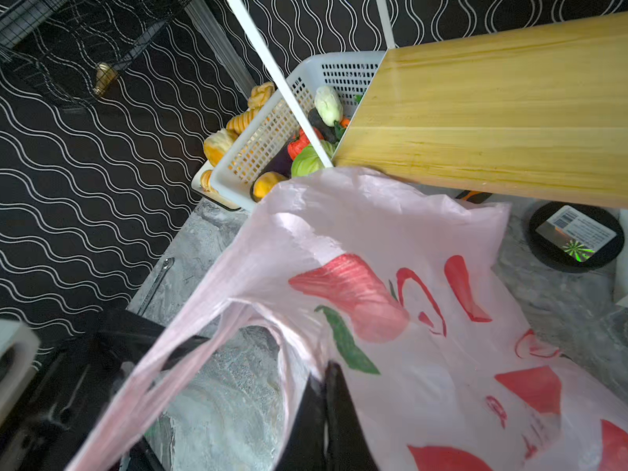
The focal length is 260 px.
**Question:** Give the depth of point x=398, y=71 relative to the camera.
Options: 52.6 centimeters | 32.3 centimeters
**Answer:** 32.3 centimeters

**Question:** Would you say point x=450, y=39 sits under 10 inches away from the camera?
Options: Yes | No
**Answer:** No

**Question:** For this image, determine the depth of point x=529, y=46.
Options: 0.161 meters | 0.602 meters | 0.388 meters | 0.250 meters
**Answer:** 0.250 meters

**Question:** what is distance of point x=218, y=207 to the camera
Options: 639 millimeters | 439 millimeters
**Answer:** 639 millimeters

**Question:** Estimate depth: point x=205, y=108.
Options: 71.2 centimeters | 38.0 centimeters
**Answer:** 71.2 centimeters

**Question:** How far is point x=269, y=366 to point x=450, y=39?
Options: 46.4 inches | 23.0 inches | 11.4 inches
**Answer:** 23.0 inches

